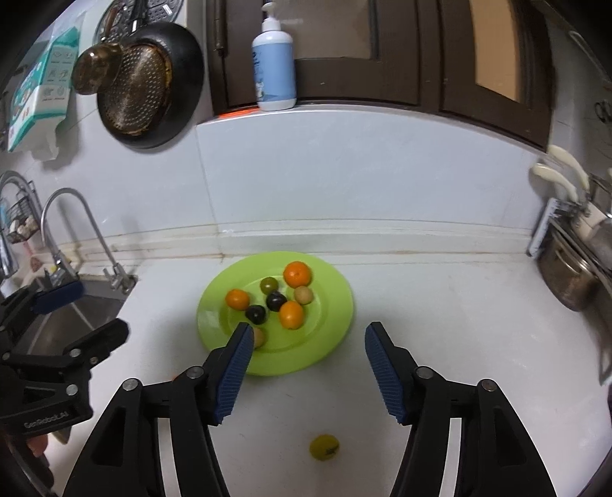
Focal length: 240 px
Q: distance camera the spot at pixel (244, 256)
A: 42.6 centimeters
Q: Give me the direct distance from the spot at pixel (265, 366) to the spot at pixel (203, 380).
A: 19.0 centimeters
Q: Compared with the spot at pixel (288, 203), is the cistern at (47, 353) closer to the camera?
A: I can't spot any cistern.
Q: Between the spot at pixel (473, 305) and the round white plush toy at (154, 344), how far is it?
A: No round white plush toy in view, so I can't say.
